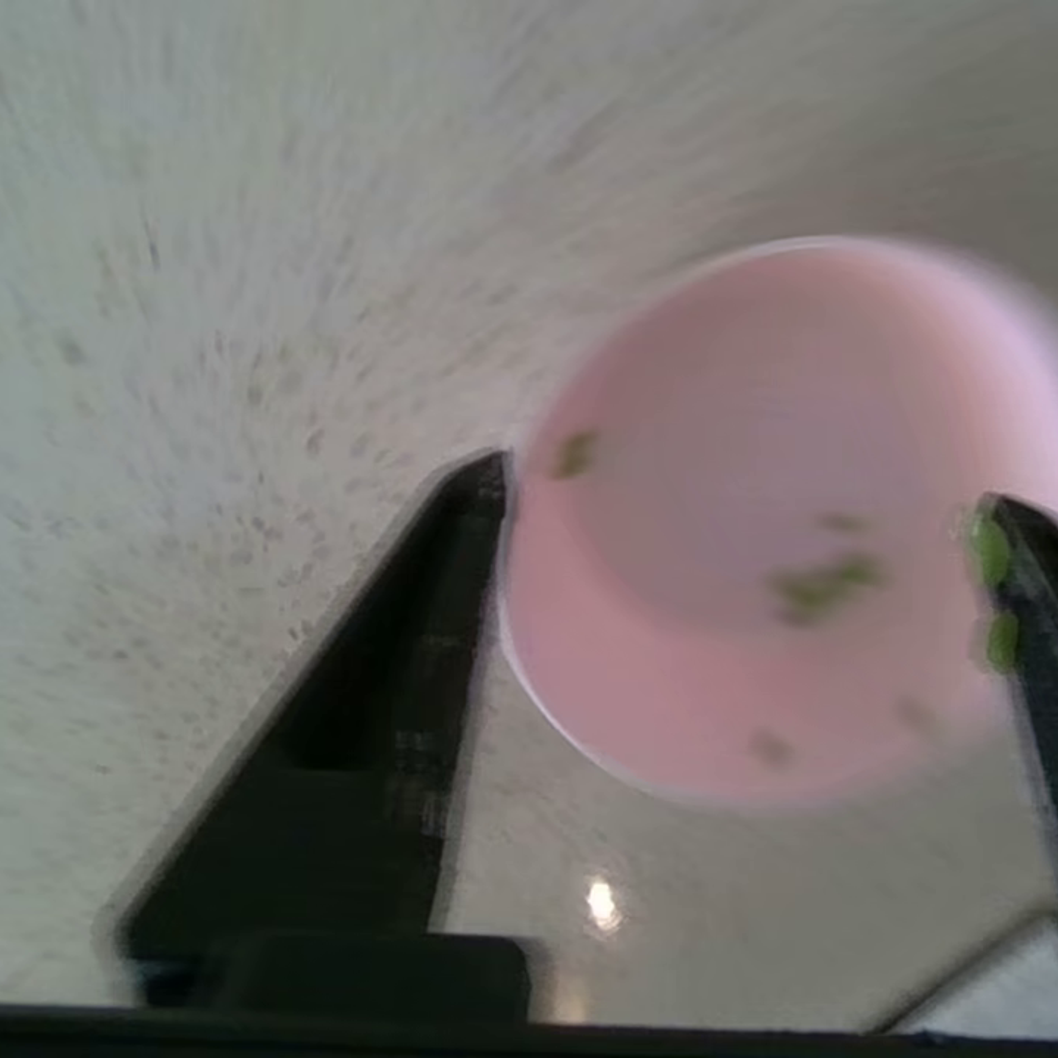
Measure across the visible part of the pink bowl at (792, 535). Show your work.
Actual span ≈ 13.9 cm
Opposite edges: (639, 785), (964, 256)
Span in pixels = √((964 − 639)² + (785 − 256)²) = 621 px
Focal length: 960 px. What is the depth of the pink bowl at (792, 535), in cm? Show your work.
Depth = focal length × actual span ÷ span in pixels = 960 × 13.9 ÷ 621 = 21.5 cm
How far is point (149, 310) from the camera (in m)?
0.188
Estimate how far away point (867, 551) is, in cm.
23.6
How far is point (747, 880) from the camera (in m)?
0.289
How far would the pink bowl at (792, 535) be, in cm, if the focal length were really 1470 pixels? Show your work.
Depth = focal length × actual span ÷ span in pixels = 1470 × 13.9 ÷ 621 = 32.9 cm
